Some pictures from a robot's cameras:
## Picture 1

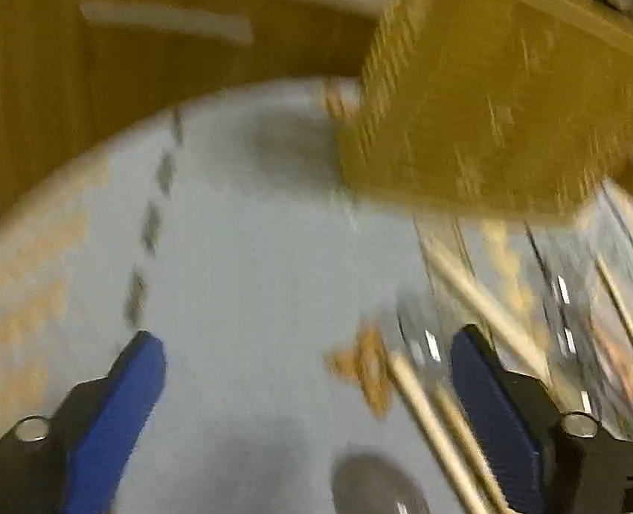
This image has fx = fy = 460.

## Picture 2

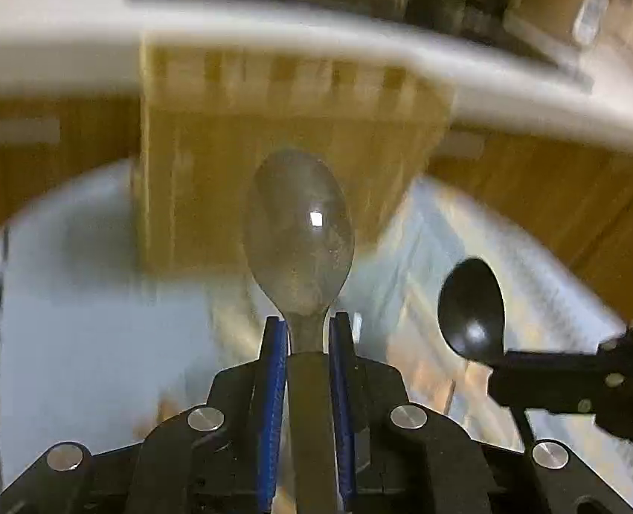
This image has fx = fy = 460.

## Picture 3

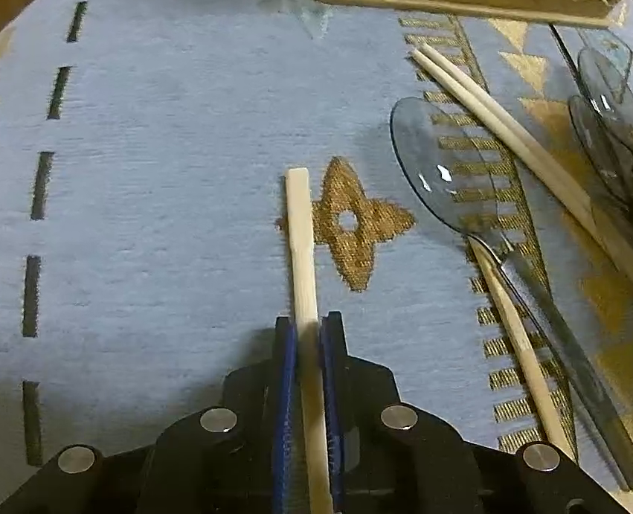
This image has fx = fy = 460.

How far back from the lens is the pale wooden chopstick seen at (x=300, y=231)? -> 14 cm.
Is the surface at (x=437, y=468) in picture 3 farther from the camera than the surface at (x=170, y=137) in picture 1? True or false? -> False.
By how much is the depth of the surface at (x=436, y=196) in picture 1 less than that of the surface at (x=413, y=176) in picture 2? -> 5 cm.
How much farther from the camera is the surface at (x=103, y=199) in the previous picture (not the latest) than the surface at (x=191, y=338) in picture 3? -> 20 cm.
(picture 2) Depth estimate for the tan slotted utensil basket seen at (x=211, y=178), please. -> 25 cm.
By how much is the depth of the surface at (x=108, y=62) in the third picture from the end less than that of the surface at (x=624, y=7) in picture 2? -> 75 cm.
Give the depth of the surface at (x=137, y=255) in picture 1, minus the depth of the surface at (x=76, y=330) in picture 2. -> -5 cm.
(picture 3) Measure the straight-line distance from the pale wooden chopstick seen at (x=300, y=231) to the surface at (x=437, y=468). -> 9 cm.
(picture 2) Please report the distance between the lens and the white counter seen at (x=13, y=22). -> 27 cm.
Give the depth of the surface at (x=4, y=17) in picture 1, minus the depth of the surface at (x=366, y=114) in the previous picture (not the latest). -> 4 cm.
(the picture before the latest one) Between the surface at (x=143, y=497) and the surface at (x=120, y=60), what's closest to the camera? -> The surface at (x=143, y=497).
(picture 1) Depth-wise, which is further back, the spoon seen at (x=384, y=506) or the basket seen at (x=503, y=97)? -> The basket.
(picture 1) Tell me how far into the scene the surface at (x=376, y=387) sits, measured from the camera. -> 19 cm.
